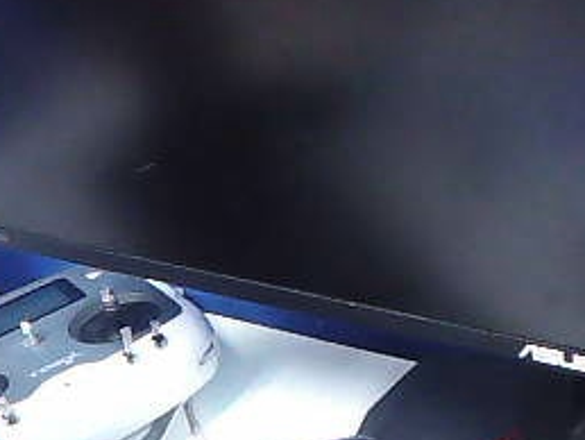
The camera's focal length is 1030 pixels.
Input: The grey remote controller at pixel 85,366 is less than 11 inches from camera, true? Reply YES or NO.
Output: NO.
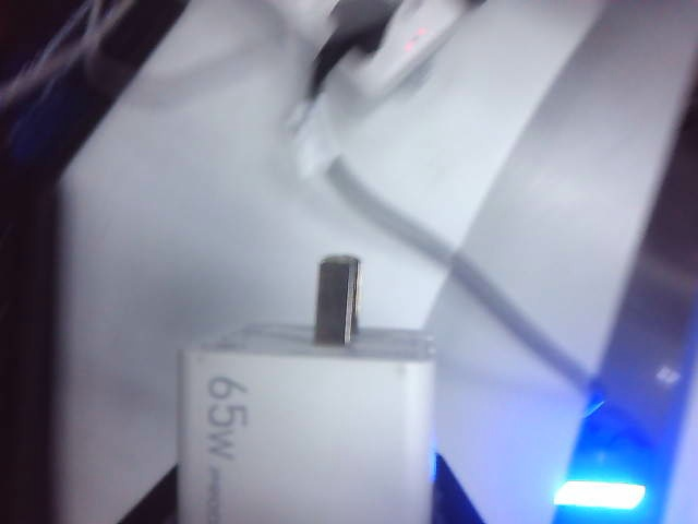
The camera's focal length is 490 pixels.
Input: The table at pixel 165,274 is less than 6 inches from camera, true? Reply YES or NO.
Output: NO.
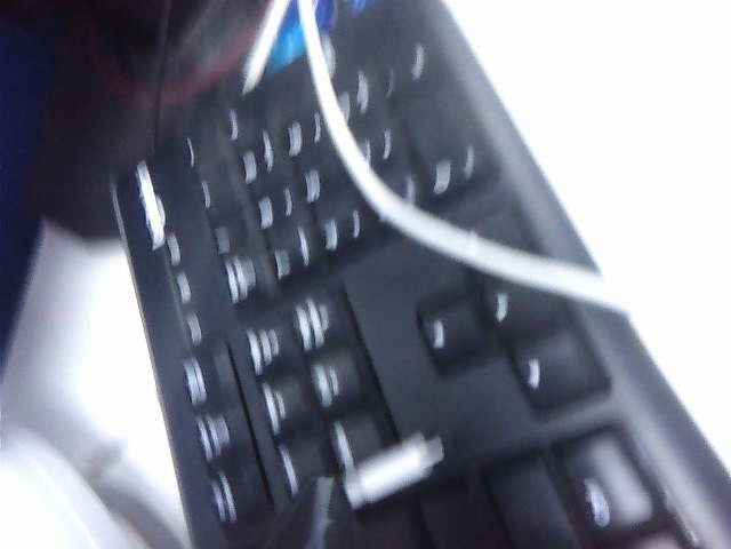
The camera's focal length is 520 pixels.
Input: The small silvery plug at pixel 393,468 is less than 8 inches from camera, true? Reply YES or NO.
Output: YES.
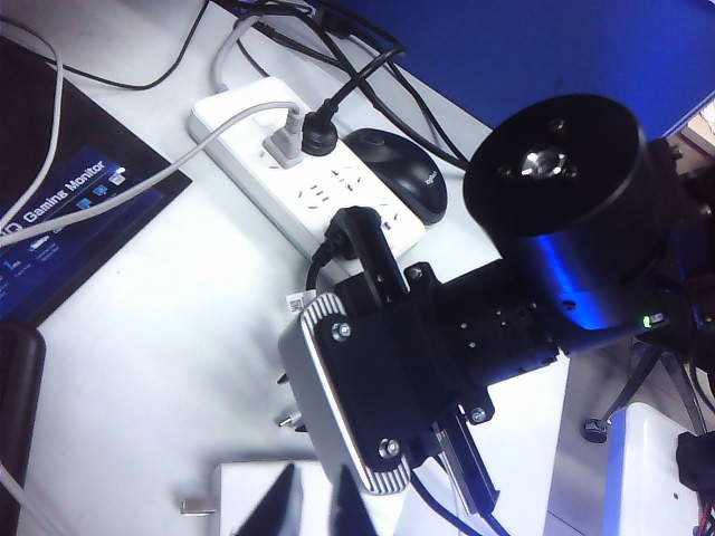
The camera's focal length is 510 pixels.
Input: The spot at pixel 612,80 is less than 10 inches from camera, true? Reply YES or NO.
Output: NO.
